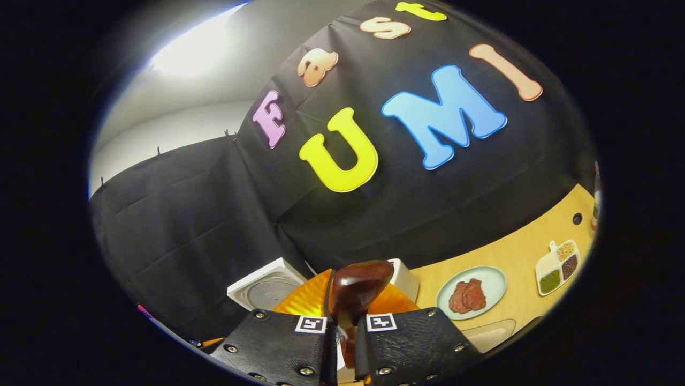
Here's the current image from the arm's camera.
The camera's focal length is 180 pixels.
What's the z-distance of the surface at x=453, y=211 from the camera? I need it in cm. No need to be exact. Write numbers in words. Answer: Forty-nine centimetres
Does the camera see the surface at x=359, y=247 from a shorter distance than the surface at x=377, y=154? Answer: No
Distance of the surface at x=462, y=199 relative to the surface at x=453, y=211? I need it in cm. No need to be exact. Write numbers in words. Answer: Six centimetres
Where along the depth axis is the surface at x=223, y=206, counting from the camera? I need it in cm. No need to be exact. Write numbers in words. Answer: Eighty-seven centimetres
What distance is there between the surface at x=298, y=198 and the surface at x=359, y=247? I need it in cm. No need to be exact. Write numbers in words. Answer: Thirty-nine centimetres
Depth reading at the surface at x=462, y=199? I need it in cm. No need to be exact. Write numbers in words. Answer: Forty-seven centimetres
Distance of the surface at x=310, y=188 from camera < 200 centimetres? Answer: Yes
